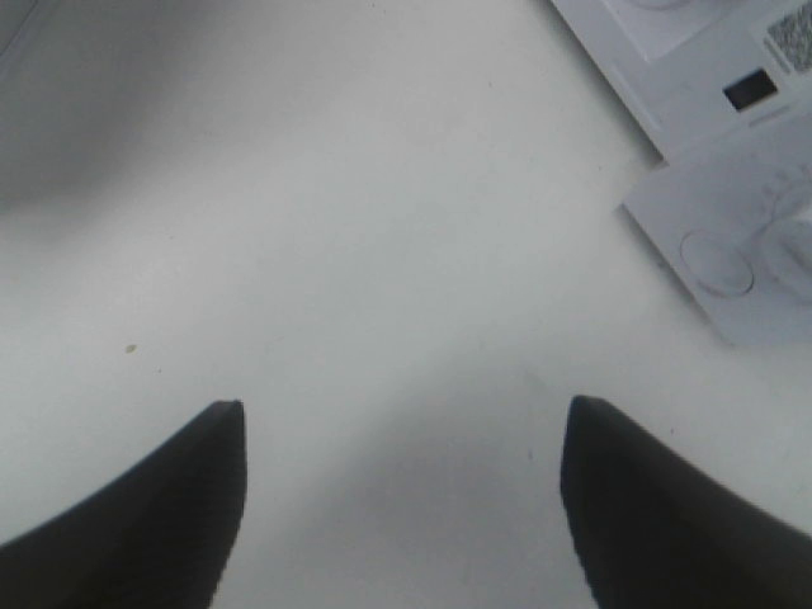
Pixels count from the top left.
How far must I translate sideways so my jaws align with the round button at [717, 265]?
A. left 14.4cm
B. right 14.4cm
B
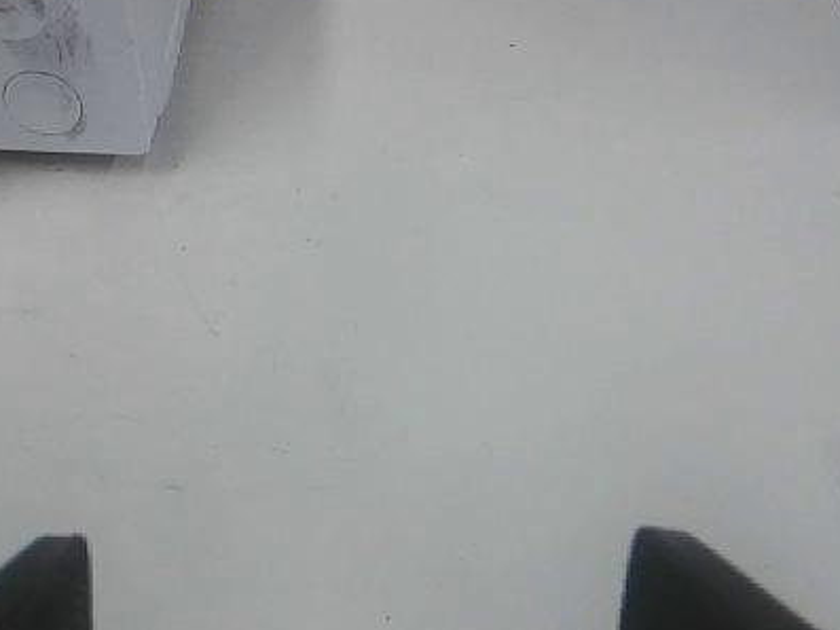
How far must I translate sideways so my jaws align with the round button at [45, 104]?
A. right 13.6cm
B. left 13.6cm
B
